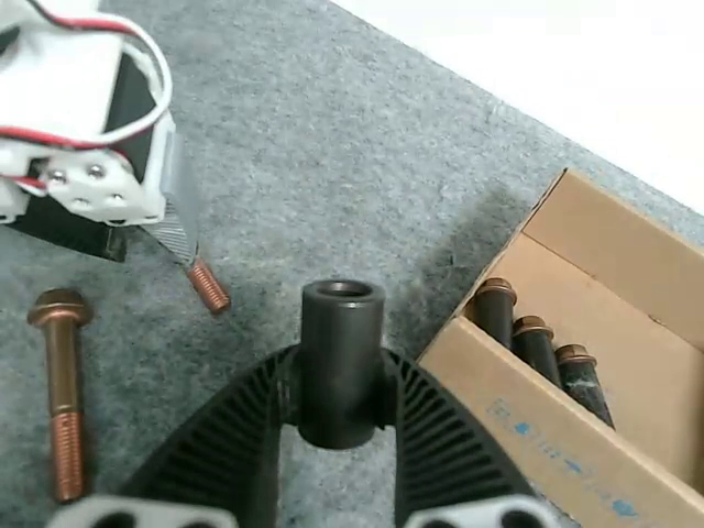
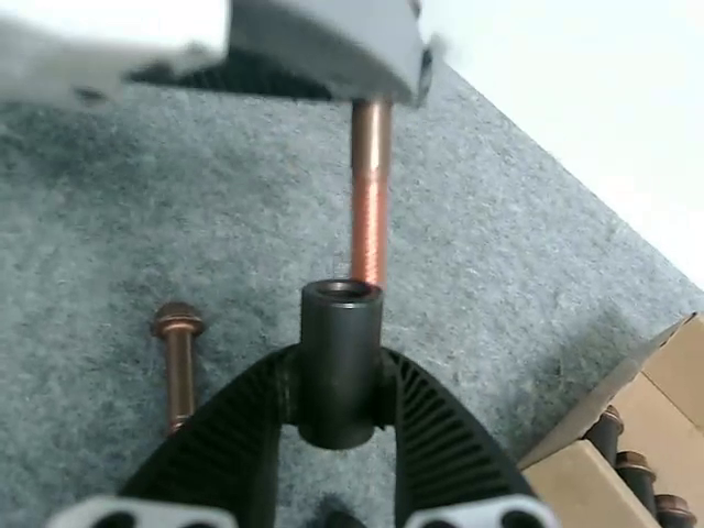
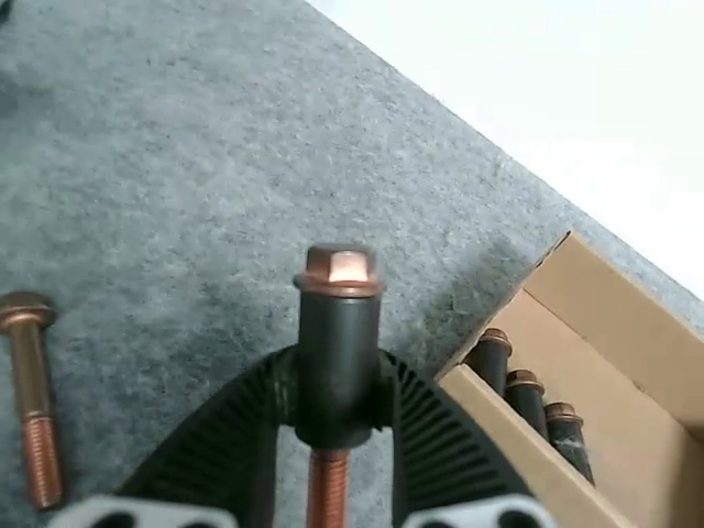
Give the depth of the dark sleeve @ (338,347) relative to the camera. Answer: ~11.1 centimetres
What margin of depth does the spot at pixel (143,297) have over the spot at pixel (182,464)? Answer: ~12.0 centimetres
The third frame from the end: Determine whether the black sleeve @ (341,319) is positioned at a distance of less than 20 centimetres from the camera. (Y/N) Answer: Y
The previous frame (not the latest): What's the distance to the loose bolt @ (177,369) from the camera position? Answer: ~17.9 centimetres
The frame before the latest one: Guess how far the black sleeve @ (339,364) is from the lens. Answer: ~11.0 centimetres
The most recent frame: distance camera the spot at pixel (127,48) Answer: ~29.3 centimetres
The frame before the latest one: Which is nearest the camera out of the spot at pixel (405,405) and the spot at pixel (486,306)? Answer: the spot at pixel (405,405)
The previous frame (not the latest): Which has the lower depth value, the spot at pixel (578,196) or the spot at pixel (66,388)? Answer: the spot at pixel (66,388)
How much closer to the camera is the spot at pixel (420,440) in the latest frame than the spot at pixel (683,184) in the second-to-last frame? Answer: 28.0 centimetres
